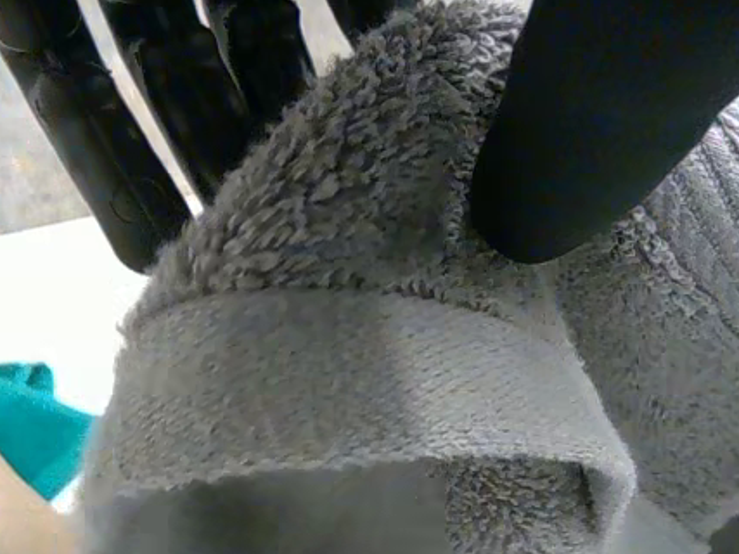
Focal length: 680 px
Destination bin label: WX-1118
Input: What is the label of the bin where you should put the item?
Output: The destination bin label is WX-1118.
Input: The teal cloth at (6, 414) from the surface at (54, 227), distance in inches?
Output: 13.9
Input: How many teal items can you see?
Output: You can see one teal item, at the left edge.
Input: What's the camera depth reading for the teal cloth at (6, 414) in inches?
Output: 14.1
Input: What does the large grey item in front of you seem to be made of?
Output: It seems to be made of soft, looped terry fabric.
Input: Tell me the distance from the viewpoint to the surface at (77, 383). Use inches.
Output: 16.6
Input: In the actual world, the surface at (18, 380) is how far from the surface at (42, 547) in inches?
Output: 5.6
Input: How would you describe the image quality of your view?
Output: Slightly blurry and grainy.
